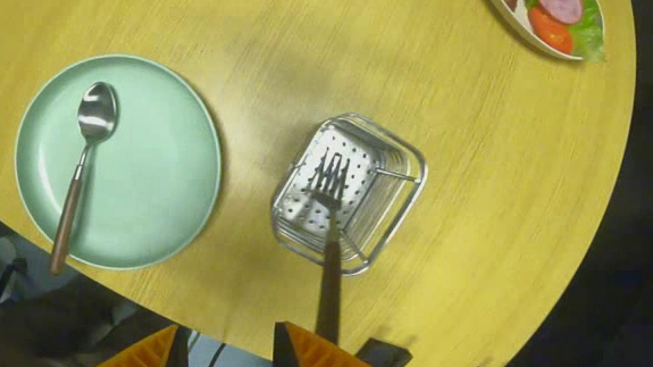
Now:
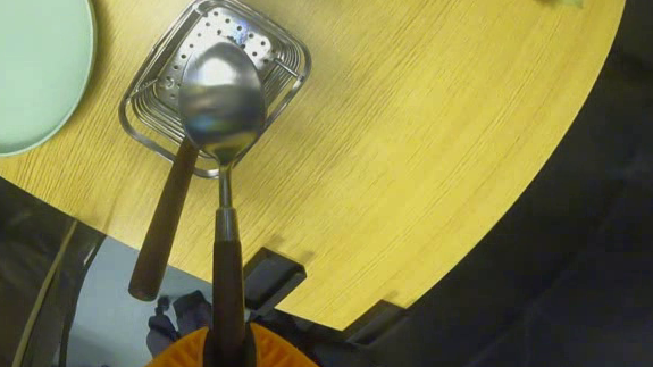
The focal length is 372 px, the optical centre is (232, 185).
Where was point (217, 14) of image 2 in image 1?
[326, 133]
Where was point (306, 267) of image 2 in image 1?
[410, 349]
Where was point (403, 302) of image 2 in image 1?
[497, 366]
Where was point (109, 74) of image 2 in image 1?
[232, 189]
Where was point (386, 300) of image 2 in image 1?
[482, 366]
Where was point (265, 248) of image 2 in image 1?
[373, 338]
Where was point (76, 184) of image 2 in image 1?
[193, 297]
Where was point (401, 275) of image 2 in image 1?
[494, 342]
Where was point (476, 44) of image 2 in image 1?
[530, 124]
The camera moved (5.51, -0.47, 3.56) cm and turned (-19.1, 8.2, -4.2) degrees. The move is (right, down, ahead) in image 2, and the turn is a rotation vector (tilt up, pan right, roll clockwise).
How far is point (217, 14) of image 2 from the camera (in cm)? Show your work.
Same point in image 1: (326, 133)
Lens distortion: too large to triangulate
Depth by eye: about 25.4 cm
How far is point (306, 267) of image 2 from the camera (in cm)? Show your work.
Same point in image 1: (410, 349)
Lens distortion: too large to triangulate
Depth by eye: about 38.0 cm
